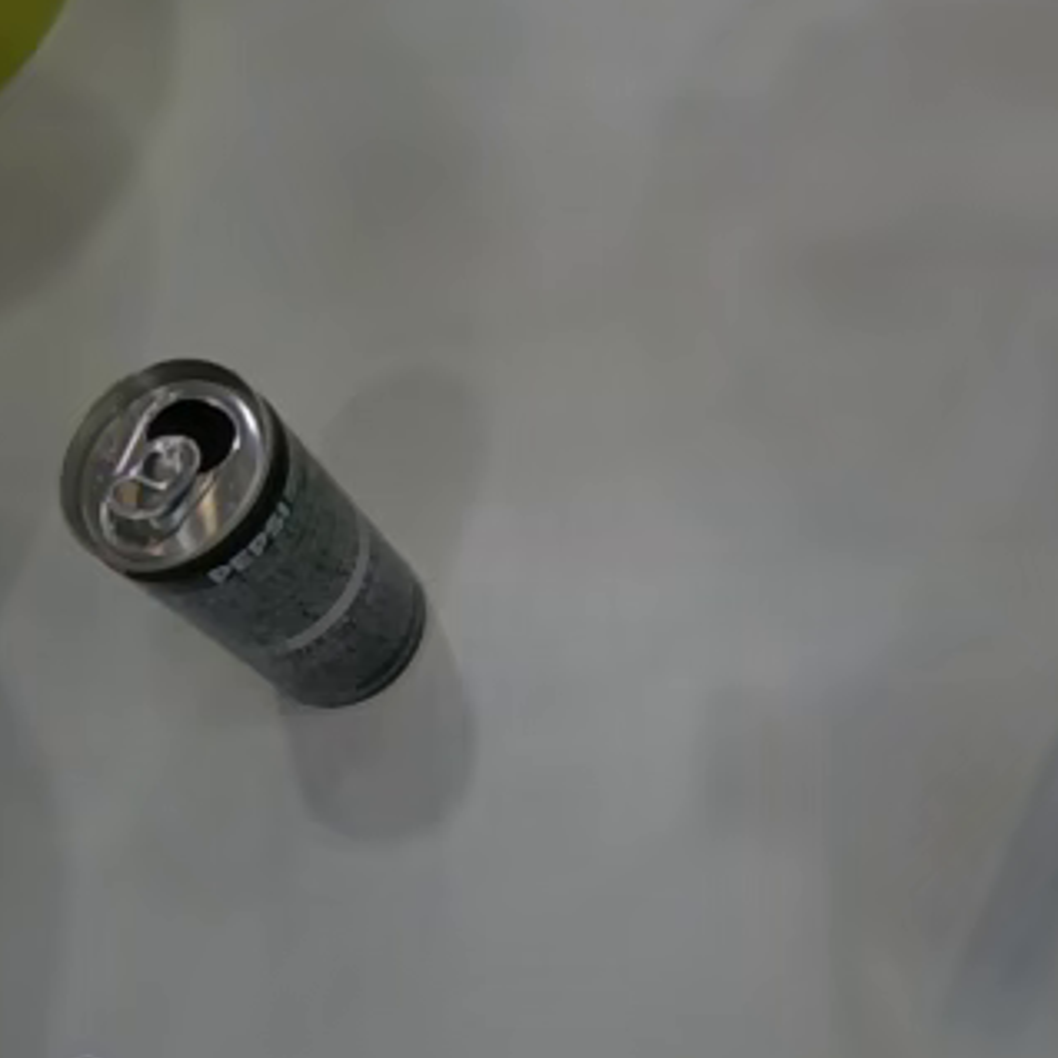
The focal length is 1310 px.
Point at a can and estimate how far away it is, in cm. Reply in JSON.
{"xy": [197, 490], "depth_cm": 29.0}
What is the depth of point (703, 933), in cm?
34.0
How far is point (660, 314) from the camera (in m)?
0.397
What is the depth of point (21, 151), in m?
0.474
